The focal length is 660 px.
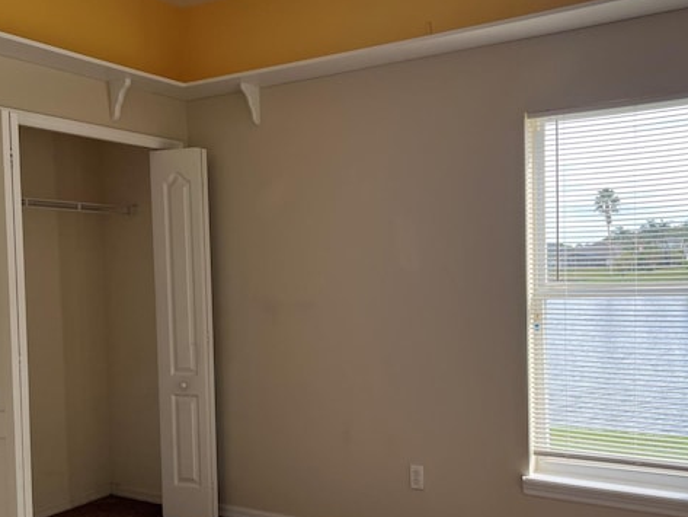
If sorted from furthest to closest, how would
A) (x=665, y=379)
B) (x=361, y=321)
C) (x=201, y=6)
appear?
(x=201, y=6)
(x=361, y=321)
(x=665, y=379)

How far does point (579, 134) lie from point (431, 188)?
0.74m

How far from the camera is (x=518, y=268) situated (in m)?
3.05

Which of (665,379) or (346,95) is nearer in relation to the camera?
(665,379)

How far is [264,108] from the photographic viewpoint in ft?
12.6

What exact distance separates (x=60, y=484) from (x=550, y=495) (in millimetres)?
3048

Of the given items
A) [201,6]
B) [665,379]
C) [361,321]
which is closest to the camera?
[665,379]

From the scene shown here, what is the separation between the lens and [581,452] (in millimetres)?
2967

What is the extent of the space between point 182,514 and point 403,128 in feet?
8.37

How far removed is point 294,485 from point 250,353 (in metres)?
0.80

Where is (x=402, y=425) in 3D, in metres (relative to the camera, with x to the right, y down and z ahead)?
(0.30, 0.86, 3.37)

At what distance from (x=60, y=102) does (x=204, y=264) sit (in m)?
1.10

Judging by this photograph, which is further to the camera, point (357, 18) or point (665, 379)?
point (357, 18)

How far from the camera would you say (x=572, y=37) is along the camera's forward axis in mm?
2939

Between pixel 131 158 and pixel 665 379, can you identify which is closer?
pixel 665 379

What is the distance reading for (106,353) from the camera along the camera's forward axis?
458 cm

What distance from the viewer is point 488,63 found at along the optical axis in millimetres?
3140

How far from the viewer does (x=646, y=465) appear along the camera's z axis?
9.24ft

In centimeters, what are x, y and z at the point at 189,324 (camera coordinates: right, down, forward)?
(-88, 38, 387)

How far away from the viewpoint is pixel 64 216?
4348 mm

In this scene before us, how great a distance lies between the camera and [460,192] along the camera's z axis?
320cm

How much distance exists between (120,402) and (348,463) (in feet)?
6.01

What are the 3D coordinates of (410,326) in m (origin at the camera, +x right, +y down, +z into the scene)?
(0.34, 0.35, 3.34)
